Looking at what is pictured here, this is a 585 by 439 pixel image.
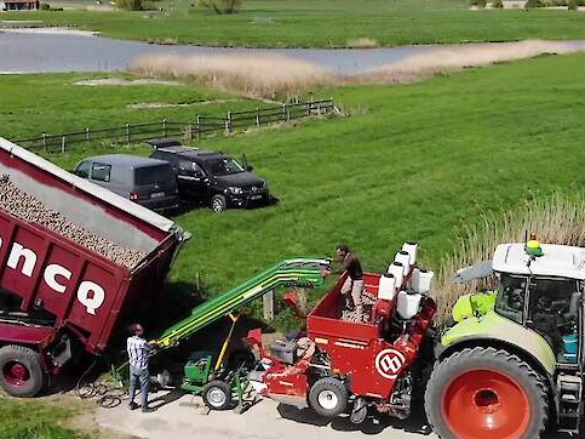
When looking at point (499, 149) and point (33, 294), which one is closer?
point (33, 294)

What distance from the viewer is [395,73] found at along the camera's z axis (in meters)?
57.8

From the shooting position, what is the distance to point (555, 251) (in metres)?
11.7

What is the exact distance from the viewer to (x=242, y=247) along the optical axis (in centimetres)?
2089

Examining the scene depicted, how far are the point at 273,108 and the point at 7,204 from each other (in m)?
29.7

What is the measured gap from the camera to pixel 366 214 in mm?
23523

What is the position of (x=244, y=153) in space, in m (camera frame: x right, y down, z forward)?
(-1.85, -2.52, 32.15)

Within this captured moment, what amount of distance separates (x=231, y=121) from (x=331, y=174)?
1058 centimetres

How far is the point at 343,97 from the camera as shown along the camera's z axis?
4766 cm

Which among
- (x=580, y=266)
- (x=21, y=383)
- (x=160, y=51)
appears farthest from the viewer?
(x=160, y=51)

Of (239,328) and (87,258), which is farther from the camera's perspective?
(239,328)

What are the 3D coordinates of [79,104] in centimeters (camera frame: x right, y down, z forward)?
(-1153, -618, 4582)

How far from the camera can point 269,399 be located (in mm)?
13106

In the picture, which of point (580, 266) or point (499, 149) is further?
point (499, 149)

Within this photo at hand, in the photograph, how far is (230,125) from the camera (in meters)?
37.7

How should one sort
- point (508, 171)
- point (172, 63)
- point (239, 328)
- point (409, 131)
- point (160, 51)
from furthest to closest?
1. point (160, 51)
2. point (172, 63)
3. point (409, 131)
4. point (508, 171)
5. point (239, 328)

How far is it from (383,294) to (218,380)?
10.3 ft

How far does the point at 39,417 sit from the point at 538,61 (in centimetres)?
5854

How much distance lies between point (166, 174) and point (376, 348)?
43.9 feet

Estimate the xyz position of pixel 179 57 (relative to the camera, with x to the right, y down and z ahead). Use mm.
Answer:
(-8065, -11585, 60683)

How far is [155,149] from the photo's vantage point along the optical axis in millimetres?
27456

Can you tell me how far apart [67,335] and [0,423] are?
5.85 ft

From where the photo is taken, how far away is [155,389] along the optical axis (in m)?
13.7
